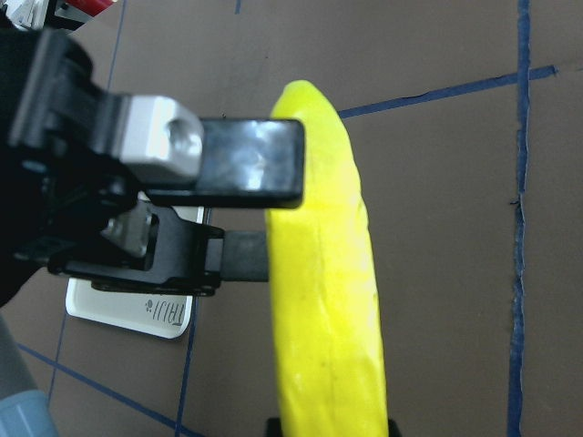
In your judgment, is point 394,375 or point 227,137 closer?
point 227,137

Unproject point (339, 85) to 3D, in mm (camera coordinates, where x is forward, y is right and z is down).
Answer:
(492, 54, -154)

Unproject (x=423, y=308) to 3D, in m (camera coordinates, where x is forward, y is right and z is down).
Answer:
(0.379, 0.117, 0.082)

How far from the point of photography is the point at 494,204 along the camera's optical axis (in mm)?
357

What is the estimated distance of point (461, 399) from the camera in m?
0.344

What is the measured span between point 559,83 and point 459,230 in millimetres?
144

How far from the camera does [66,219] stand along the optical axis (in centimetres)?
12.6

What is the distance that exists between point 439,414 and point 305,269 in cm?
28.5

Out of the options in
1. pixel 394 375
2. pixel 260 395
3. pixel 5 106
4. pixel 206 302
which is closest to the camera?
pixel 5 106

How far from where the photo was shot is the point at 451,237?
1.230 ft

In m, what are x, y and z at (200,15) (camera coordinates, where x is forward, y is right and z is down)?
(0.716, -0.156, -0.344)

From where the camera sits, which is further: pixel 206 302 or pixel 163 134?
pixel 206 302

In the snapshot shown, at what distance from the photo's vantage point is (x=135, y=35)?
865mm

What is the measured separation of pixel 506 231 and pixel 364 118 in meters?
0.191

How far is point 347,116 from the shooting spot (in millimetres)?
475

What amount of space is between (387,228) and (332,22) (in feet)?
0.901

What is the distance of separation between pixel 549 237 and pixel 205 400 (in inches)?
16.94

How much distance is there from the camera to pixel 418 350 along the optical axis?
14.73 inches

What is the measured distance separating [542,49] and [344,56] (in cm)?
21.0

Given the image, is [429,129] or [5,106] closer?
[5,106]

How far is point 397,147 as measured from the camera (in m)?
0.427

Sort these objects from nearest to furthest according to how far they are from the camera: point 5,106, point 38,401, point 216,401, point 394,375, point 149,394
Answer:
point 5,106 < point 38,401 < point 394,375 < point 216,401 < point 149,394

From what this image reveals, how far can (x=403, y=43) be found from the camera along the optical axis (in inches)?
17.58
